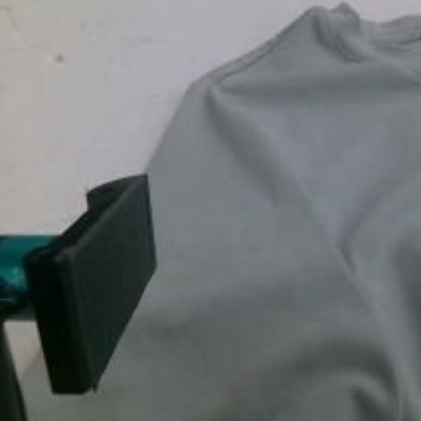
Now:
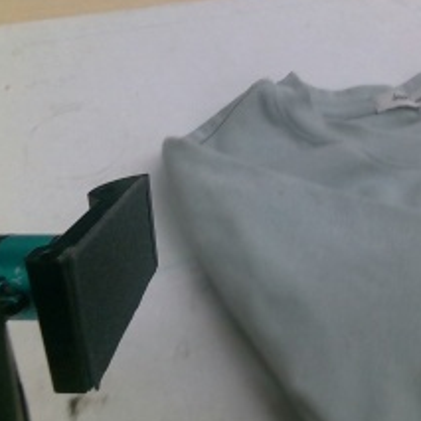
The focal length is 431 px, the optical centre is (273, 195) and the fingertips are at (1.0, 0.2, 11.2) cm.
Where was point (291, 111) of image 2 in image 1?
[341, 35]
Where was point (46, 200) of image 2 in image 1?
[127, 116]
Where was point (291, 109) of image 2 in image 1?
[341, 33]
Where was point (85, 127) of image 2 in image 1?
[156, 56]
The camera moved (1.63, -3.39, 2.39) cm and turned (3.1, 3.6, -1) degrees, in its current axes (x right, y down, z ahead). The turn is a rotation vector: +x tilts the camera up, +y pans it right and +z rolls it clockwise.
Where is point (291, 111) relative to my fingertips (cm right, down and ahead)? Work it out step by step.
Match in image 1: (341, 35)
Lens distortion: small
Without the rotation = (341, 35) rotated by (-3.1, -3.6, 1) degrees = (315, 63)
Shift in y = 63 - 111 = -48 px
Pixels from centre = 63 - 195 = -132 px
Depth = (focal length · move down - pixels from centre · move ahead) / shift = (431 · (-3.39) - (-132) · 2.39) / (-48) = (-1461.09 - (-315.48)) / (-48) = -1145.61 / (-48) = 23.9 cm
Right of the camera = (x - centre x) · depth / focal length = (291 - 273) · 23.9 / 431 = 1.0 cm
Down from the camera = (y - centre y) · depth / focal length = (111 - 195) · 23.9 / 431 = -4.7 cm
Offset = (right, down, depth) - fingertips = (1.0, -4.7, 23.9) - (1.0, 0.2, 11.2) = (0.0, -4.9, 12.7) cm
Between the fingers? no
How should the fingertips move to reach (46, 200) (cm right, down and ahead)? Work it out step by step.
Match in image 1: (127, 116)
Lens distortion: small
Without the rotation = (127, 116) rotated by (-3.1, -3.6, 1) degrees = (99, 136)
Shift in y = 136 - 200 = -64 px
Pixels from centre = 136 - 195 = -59 px
Depth = (focal length · move down - pixels from centre · move ahead) / shift = (431 · (-3.39) - (-59) · 2.39) / (-64) = (-1461.09 - (-141.01)) / (-64) = -1320.08 / (-64) = 20.6 cm
Right of the camera = (x - centre x) · depth / focal length = (46 - 273) · 20.6 / 431 = -10.8 cm
Down from the camera = (y - centre y) · depth / focal length = (200 - 195) · 20.6 / 431 = 0.2 cm
Offset = (right, down, depth) - fingertips = (-10.8, 0.2, 20.6) - (1.0, 0.2, 11.2) = (-11.8, 0.0, 9.4) cm
Between the fingers? no
